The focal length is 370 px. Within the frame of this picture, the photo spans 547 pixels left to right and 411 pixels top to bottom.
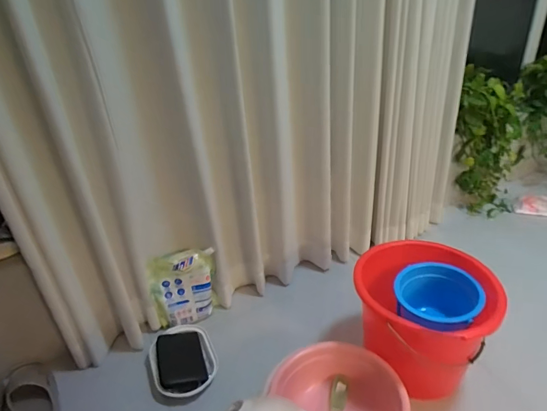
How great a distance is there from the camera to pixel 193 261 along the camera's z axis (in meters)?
1.155

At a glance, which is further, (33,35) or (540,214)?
(540,214)

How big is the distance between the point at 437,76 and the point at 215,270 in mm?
1009

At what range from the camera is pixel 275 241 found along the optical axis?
1294 mm

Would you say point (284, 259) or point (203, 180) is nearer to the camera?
point (203, 180)

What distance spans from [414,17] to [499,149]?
0.831 metres

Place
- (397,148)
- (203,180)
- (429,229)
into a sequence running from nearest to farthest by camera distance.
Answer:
(203,180), (397,148), (429,229)

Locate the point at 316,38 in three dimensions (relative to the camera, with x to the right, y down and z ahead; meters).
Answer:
(0.125, -0.479, 1.067)

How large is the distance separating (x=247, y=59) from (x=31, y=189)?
65.3 cm

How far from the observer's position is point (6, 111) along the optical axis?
854 millimetres

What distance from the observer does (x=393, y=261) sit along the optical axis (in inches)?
39.55

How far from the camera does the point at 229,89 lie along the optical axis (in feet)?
3.350

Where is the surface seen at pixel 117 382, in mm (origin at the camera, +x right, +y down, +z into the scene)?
(-465, 528, 1109)

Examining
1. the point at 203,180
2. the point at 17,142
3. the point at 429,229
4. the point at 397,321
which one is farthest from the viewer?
the point at 429,229

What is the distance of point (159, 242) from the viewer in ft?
3.892

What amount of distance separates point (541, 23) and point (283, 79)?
60.30 inches

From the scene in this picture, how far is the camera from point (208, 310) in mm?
1245

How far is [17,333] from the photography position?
1259 mm

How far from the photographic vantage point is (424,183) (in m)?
1.460

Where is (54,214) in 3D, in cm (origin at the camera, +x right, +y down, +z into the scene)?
(-60.0, 2.6, 101.8)

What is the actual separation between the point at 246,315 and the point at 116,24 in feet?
3.266

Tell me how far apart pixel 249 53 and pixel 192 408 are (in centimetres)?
112.8

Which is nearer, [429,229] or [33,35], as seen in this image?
[33,35]
